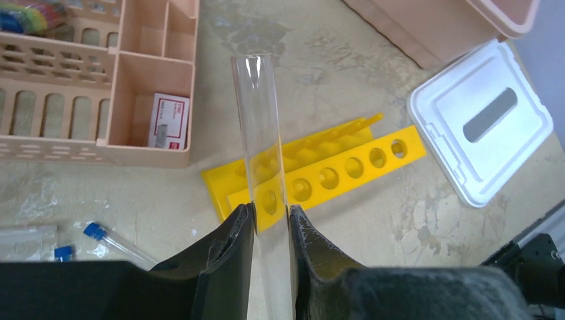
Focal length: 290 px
<question>From where this photo was taken, how far away is the spot at (119,120)? Reply in plain English.</question>
<answer>The depth at the spot at (119,120) is 25.3 centimeters.</answer>
<question>ok so the spot at (240,292) and the spot at (124,22), which one is further away from the camera in this shot
Reply in plain English.</question>
<answer>Ranking the spot at (240,292) and the spot at (124,22) by depth, the farther comes out as the spot at (124,22).</answer>
<question>Is the spot at (138,173) nearer than 20 centimeters to the camera or not? Reply YES or NO.</question>
<answer>NO</answer>
<question>Less than 30 centimeters between the lens and the spot at (294,132)? Reply YES or NO.</question>
<answer>NO</answer>
<question>How much distance separates the camera from the spot at (234,229)? Reply in plain English.</question>
<answer>Seen from the camera, the spot at (234,229) lies at a depth of 10.5 centimeters.</answer>
